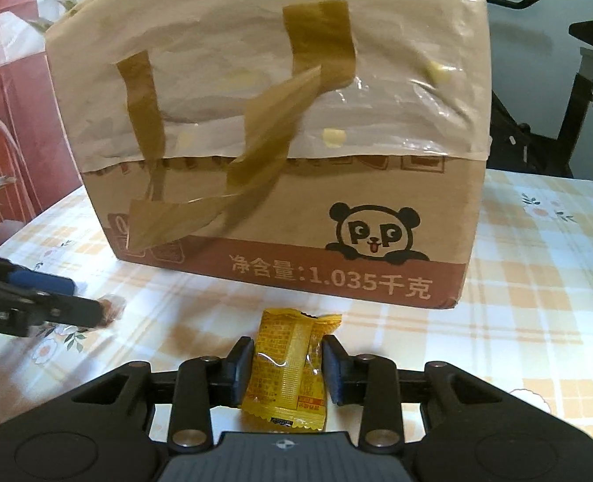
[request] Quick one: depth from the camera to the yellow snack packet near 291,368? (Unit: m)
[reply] 0.128 meters
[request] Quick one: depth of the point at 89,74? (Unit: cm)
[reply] 16.5 centimeters
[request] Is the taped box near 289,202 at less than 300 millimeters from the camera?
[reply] Yes
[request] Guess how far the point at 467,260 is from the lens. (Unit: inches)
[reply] 6.0 inches
